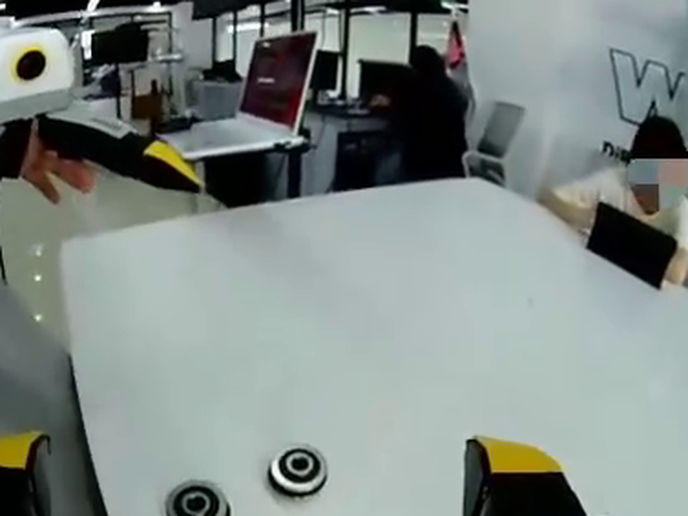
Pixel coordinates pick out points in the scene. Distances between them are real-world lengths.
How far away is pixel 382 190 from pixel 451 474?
0.73 metres

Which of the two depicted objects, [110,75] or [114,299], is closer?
[114,299]

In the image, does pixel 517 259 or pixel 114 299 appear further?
pixel 517 259

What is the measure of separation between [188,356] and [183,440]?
10.4 cm

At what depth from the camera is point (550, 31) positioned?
1.85 metres

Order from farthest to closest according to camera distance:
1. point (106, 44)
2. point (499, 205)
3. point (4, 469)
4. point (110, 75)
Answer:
1. point (110, 75)
2. point (106, 44)
3. point (499, 205)
4. point (4, 469)

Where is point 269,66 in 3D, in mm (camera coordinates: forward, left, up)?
(847, 164, 468)

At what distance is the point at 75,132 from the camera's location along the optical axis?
20.7 centimetres

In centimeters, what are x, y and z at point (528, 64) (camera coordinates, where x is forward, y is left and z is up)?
(203.4, -123.5, 118.0)

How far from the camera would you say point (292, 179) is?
96.1 centimetres

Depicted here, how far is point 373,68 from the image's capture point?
3.31 m

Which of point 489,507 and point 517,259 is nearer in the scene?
point 489,507

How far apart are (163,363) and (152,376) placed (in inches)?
0.83

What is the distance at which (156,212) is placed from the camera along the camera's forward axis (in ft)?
8.33

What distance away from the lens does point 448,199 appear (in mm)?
937

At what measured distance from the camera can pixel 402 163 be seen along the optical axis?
233.7cm

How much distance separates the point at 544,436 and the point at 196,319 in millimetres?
398

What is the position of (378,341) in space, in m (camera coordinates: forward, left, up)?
(0.423, -0.040, -0.093)

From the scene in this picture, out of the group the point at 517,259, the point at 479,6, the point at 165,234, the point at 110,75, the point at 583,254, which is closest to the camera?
the point at 165,234

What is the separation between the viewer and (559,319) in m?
0.51

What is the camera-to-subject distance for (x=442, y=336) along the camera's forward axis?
448 mm

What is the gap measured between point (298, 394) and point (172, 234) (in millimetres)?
379

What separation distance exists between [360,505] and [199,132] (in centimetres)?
83.6
